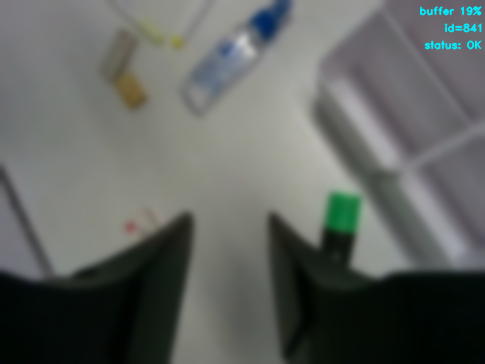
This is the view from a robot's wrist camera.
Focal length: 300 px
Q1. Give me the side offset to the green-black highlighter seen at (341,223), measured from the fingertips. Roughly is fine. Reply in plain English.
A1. Probably 4 inches to the right.

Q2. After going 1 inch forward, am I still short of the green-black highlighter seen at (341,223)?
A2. Yes.

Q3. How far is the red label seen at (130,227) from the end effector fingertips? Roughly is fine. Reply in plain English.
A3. 7 inches, roughly.

